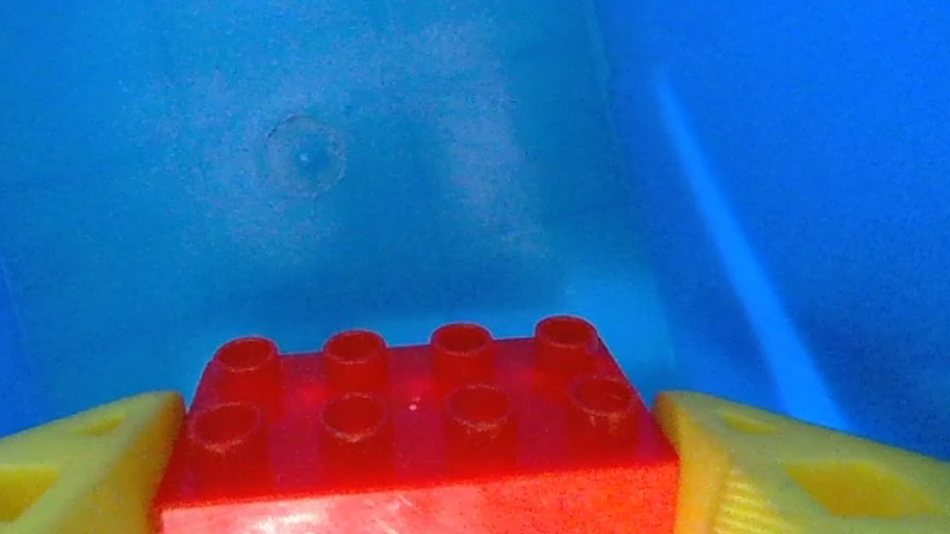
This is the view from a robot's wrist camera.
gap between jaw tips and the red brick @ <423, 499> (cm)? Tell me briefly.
Right now, the red brick @ <423, 499> is 1.6 centimetres from the gripper tips.
